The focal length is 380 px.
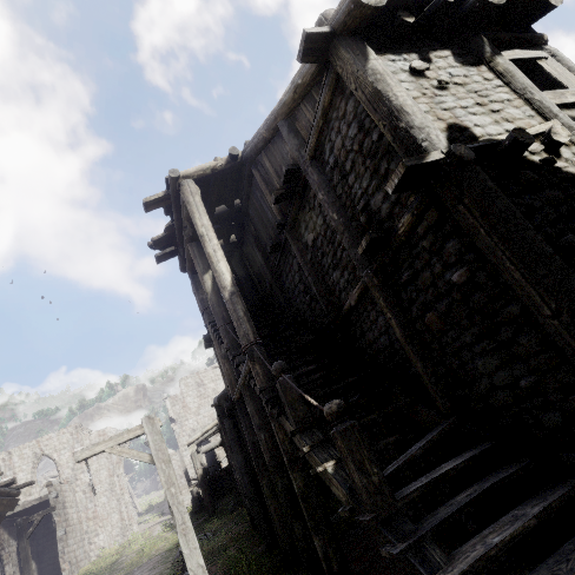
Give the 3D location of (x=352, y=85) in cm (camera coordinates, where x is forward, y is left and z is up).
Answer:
(565, -100, 306)

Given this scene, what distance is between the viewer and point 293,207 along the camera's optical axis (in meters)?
9.13

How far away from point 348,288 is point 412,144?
3632 mm

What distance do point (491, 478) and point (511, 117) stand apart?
5.12 m

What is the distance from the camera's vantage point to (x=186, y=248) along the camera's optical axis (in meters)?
12.5

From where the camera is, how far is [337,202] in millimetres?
7268

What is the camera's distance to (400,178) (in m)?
4.46

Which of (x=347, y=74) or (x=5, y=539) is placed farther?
(x=5, y=539)

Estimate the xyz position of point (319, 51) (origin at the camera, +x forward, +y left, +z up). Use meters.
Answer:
(5.93, -0.52, 3.73)

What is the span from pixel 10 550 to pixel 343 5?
3563 cm

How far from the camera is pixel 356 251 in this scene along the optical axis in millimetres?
6897

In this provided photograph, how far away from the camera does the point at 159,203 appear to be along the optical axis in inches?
433

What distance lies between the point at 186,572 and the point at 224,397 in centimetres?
680

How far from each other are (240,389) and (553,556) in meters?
7.81

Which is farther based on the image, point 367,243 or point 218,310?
point 218,310

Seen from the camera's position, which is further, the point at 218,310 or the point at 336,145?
the point at 218,310

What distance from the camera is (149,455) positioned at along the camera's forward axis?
745 cm

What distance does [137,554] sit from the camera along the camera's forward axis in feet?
78.6

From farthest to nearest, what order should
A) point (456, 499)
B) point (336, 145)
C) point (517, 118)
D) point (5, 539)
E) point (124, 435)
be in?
1. point (5, 539)
2. point (124, 435)
3. point (336, 145)
4. point (517, 118)
5. point (456, 499)

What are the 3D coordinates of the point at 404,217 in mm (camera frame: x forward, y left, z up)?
(5488, -1741, 1046)

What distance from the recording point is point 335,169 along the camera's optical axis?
7.11m

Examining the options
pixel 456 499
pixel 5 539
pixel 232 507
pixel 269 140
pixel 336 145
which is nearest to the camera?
pixel 456 499

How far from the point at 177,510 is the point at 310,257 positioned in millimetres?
5943
